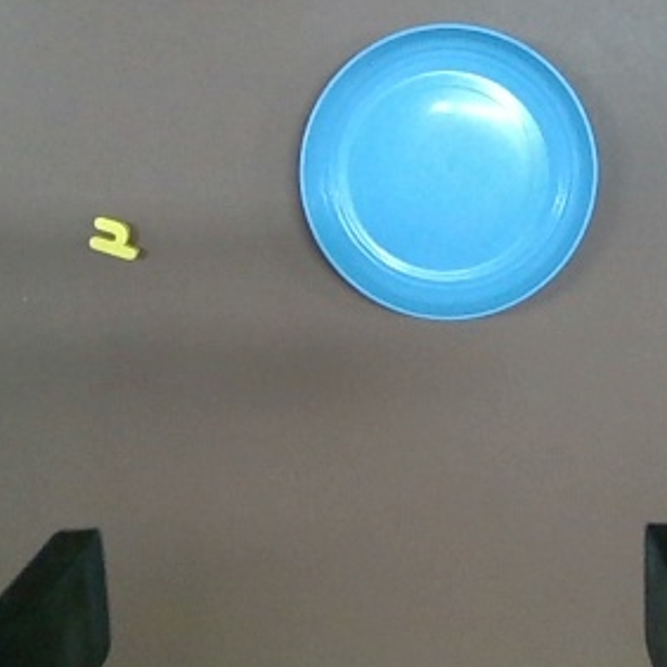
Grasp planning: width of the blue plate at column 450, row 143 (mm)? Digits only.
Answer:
198
